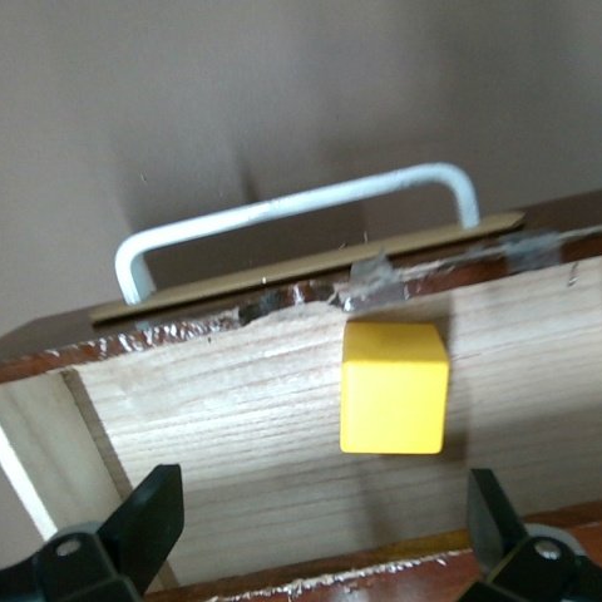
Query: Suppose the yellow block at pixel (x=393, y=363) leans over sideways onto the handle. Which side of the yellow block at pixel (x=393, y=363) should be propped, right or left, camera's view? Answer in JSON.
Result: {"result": "left"}
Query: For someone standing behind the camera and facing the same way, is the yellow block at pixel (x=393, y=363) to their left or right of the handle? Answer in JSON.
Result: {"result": "right"}
